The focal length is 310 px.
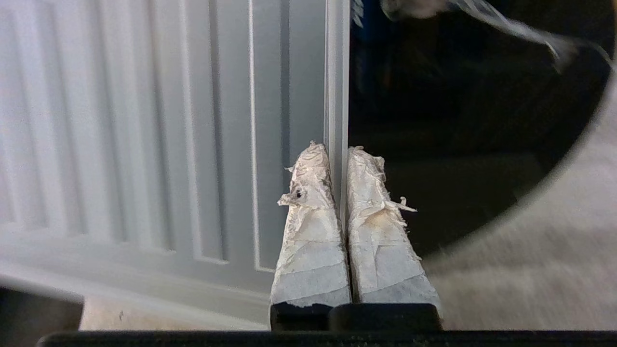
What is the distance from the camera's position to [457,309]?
2.151 ft

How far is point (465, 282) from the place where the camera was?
0.676m

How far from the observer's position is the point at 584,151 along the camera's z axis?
774mm

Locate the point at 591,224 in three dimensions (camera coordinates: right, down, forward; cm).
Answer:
(64.5, 10.8, 69.0)

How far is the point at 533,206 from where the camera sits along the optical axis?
2.392 ft

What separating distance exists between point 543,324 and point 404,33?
24.90 inches

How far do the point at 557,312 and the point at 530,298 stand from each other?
0.051 metres

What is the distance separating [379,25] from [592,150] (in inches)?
28.38

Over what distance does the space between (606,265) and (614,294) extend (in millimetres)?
59

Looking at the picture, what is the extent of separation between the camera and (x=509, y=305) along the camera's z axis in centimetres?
64.3

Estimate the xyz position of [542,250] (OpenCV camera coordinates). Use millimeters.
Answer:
(525, 165, 681)

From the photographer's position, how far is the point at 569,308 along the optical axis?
24.59 inches

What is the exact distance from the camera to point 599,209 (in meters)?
0.702

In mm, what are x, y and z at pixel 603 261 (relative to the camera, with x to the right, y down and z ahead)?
(635, 182, 652)

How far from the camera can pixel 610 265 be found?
2.125ft

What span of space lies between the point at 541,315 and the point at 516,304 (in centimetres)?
4.6

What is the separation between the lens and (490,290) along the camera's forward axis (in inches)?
26.03
